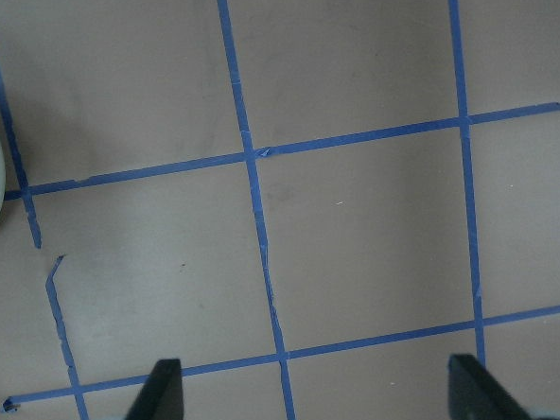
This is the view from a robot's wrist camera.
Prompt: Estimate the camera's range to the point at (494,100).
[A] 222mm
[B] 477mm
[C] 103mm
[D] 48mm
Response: B

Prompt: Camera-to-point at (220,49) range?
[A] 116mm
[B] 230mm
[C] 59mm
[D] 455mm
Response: D

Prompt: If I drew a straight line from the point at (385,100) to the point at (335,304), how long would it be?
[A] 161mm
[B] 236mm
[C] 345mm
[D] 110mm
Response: B

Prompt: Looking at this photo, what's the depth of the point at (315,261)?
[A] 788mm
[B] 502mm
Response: B

